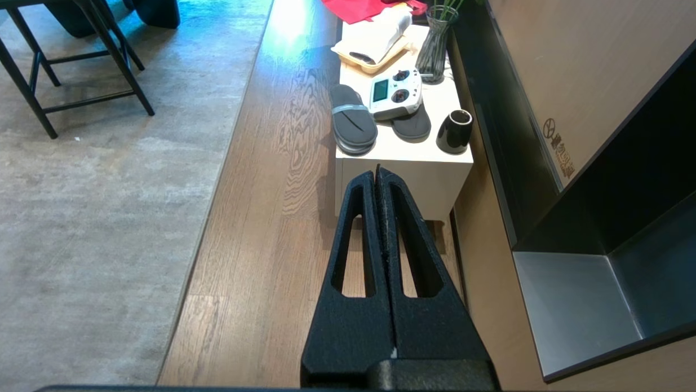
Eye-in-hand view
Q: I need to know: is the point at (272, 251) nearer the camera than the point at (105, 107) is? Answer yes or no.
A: Yes.
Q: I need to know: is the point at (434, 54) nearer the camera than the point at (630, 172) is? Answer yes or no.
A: No.
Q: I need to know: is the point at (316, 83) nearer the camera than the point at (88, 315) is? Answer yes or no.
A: No.
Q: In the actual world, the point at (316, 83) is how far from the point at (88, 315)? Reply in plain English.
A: As the crow flies, the point at (316, 83) to the point at (88, 315) is 1.32 metres.
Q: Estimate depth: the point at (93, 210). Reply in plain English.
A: In camera coordinates, the point at (93, 210) has a depth of 1.31 metres.
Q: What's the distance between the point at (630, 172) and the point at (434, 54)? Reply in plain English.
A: The point at (630, 172) and the point at (434, 54) sit about 0.68 metres from each other.
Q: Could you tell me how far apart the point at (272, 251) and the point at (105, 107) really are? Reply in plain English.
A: The segment joining the point at (272, 251) and the point at (105, 107) has a length of 1.11 metres.
